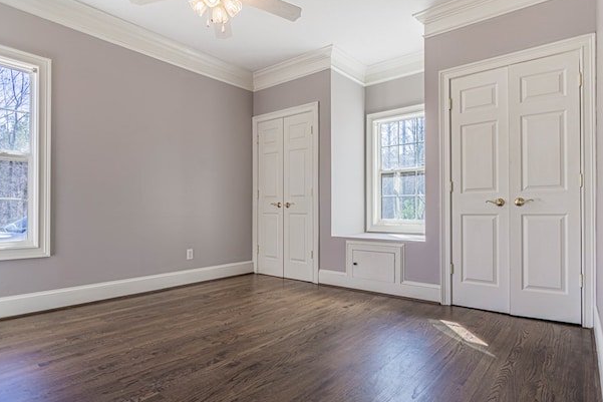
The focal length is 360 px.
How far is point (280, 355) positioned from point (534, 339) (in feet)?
5.67

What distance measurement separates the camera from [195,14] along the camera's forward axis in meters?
3.52

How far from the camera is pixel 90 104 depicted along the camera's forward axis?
3464 millimetres

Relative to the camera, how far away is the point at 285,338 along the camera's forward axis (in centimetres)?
249

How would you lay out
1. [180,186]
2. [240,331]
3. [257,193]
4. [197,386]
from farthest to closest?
[257,193] > [180,186] > [240,331] > [197,386]

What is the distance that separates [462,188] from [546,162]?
67 cm

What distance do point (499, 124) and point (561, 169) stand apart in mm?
599

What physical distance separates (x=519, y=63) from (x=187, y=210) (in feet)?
12.0

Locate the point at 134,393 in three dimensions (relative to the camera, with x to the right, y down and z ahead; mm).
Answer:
(-806, 933, 1756)

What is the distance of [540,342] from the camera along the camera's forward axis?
7.79 feet

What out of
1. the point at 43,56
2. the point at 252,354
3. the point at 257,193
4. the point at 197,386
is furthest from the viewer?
the point at 257,193

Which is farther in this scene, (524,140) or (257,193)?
(257,193)

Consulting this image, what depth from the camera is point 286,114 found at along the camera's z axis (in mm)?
4704

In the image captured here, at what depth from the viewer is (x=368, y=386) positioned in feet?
5.94

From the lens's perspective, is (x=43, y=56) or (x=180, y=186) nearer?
(x=43, y=56)

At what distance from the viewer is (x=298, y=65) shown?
457cm

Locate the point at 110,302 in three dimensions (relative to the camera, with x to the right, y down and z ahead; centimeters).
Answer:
(-183, 97, 347)

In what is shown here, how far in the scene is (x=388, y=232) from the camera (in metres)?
4.58

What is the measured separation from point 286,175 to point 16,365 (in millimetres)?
3260

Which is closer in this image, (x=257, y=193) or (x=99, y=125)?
(x=99, y=125)

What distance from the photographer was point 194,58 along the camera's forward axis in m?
4.34

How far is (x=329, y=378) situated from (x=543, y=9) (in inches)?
127

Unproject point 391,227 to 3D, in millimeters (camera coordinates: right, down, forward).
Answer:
(1149, 331, 4554)
